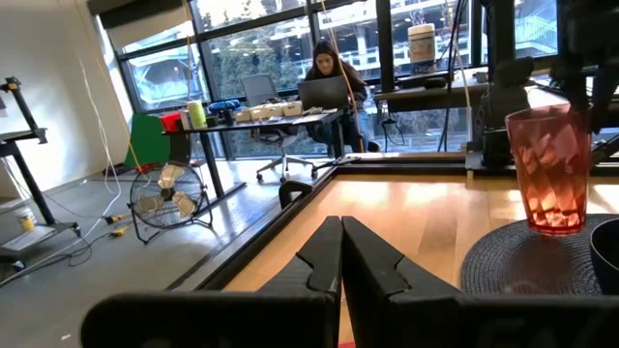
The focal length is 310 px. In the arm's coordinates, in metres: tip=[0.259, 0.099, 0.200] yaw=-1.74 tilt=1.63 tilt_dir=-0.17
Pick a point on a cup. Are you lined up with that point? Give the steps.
Cup: pixel (548, 135)
Spot straight below the gripper: below the image
Error right in the image ≈ 0.275 m
Error up in the image ≈ 0.280 m
Image right, in the arm's axes = (cos(yaw), sin(yaw)) = (cos(-1.74), sin(-1.74)) = (-0.168, -0.986)
Image up, in the arm's axes = (-sin(yaw), cos(yaw)) = (0.986, -0.168)
Move = error right × image right + error up × image up = 0.275 × (-0.168, -0.986) + 0.280 × (0.986, -0.168) = (0.230, -0.318) m
New position = tip + move = (0.259, 0.099) + (0.230, -0.318) = (0.489, -0.219) m
Length of the move = √(0.230² + (-0.318)²) = 0.392 m
Lined up (within 0.02 m)? 0.392 ≥ 0.02, so no
